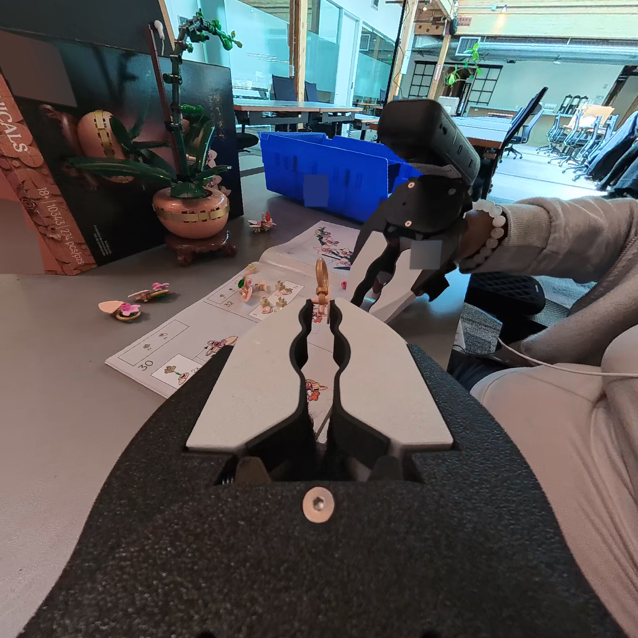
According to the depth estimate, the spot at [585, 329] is 0.26 metres from the camera.
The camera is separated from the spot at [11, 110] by 0.21 metres.
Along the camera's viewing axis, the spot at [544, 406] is 0.23 metres out.
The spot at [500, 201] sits 3.28 metres from the camera.
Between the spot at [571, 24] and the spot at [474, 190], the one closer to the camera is the spot at [474, 190].
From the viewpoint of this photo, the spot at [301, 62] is 3.69 metres away.
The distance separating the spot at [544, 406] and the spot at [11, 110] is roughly 0.50 metres.
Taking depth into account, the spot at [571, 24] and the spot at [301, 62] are 4.48 metres apart.
